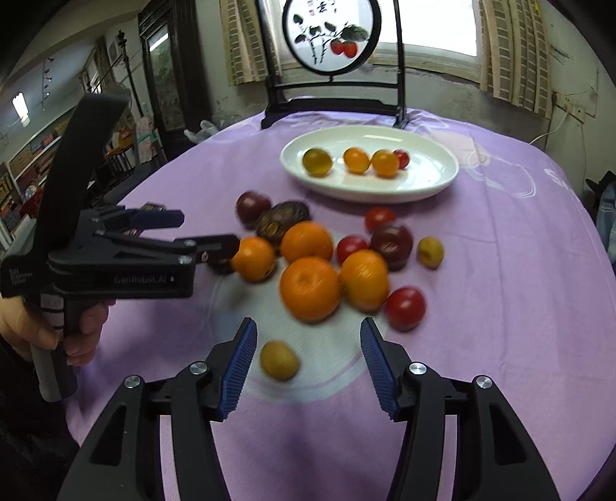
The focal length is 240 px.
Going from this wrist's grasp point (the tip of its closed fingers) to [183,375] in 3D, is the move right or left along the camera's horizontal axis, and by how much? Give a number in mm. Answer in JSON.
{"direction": "left", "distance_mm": 44}

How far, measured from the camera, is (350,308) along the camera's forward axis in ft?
0.59

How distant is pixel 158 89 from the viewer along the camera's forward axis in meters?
1.13

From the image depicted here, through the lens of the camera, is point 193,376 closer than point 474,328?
Yes

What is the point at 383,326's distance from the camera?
16.7 centimetres

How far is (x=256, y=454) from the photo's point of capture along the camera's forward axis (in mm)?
112

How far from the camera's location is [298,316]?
0.17 m

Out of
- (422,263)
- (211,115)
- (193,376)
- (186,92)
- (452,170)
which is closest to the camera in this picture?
(193,376)

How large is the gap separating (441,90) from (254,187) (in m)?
1.02

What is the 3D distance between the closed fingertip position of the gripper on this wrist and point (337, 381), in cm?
4.9

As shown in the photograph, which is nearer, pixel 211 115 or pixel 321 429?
pixel 321 429

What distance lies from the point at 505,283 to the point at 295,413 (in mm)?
214

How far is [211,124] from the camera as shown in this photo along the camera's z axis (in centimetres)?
108.6

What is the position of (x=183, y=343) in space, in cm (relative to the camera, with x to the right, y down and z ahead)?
(-10.7, 6.9, 17.3)

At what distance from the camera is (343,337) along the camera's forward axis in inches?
6.54

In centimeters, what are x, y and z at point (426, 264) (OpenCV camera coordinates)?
(10.4, 0.2, 19.3)

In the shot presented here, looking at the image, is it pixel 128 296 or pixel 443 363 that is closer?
pixel 128 296

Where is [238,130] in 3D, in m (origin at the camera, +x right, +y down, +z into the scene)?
(-0.186, -0.344, 0.534)

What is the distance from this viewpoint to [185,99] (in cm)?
112.3

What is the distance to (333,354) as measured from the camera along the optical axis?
15.8cm

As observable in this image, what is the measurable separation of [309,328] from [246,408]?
76 millimetres

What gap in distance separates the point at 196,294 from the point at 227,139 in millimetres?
446

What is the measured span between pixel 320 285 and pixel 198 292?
12.6 cm

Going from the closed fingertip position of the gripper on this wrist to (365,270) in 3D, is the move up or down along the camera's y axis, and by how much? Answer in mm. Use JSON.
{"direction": "up", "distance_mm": 31}

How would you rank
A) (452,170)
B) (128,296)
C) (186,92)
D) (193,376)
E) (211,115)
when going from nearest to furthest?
(193,376) → (128,296) → (452,170) → (186,92) → (211,115)

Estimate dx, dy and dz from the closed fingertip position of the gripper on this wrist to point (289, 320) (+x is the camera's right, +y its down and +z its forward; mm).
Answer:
(-16, 8, 51)

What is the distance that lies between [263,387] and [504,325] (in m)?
0.20
